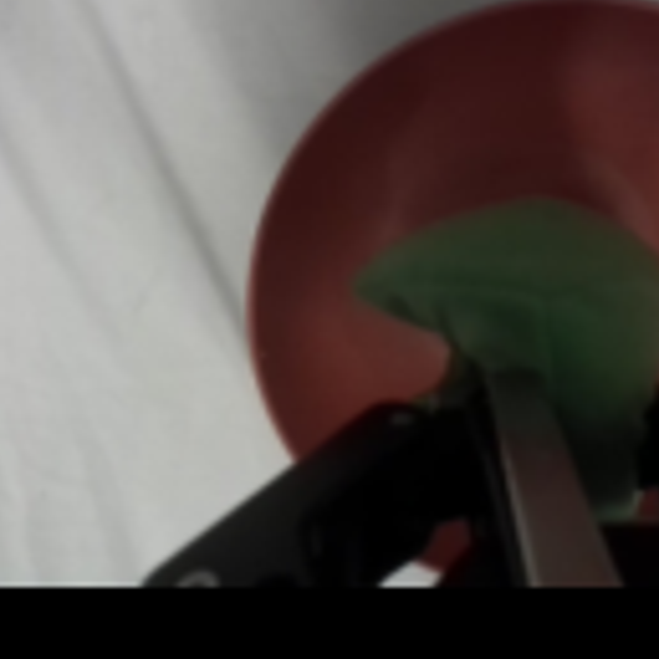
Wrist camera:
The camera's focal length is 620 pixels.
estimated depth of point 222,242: 0.237 m
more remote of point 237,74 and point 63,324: point 63,324
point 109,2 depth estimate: 0.214 m
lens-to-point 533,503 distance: 0.082 m
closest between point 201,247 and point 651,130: point 651,130
